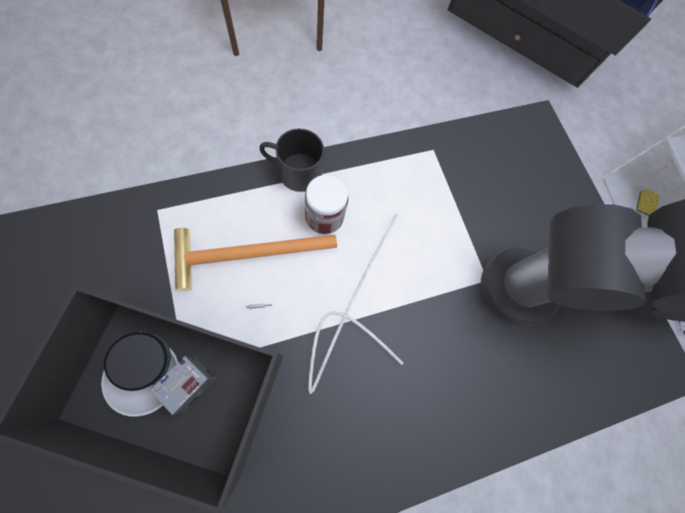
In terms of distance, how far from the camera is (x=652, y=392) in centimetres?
65.4

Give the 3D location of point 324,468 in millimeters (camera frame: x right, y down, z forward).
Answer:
(-29, 339, 569)

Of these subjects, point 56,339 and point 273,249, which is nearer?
point 56,339

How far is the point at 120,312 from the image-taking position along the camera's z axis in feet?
1.987

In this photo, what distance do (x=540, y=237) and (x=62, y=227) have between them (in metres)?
0.910

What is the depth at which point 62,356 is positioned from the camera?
51.3 cm

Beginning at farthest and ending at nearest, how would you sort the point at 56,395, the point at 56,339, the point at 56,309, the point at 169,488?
the point at 56,309 > the point at 56,395 > the point at 56,339 > the point at 169,488

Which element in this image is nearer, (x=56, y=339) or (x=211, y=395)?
(x=56, y=339)

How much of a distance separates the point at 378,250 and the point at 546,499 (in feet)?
3.808

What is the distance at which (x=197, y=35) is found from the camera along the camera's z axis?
5.331 feet

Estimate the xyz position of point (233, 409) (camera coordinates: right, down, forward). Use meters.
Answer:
(-0.177, 0.249, 0.578)

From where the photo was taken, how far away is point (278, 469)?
22.14 inches

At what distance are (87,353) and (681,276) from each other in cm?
82.1

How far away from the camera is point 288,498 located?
21.74 inches

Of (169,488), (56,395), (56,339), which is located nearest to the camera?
(169,488)

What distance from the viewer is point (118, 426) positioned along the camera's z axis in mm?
557

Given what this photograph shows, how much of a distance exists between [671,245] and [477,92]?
4.876 feet

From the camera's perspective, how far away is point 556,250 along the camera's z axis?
0.499m

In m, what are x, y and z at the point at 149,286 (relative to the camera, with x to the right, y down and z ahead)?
(-0.339, 0.053, 0.625)

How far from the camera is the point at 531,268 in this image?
0.573 metres

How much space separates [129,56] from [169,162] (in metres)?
0.565

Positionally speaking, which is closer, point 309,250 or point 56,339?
point 56,339

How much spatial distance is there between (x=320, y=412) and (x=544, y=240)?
1.801 feet
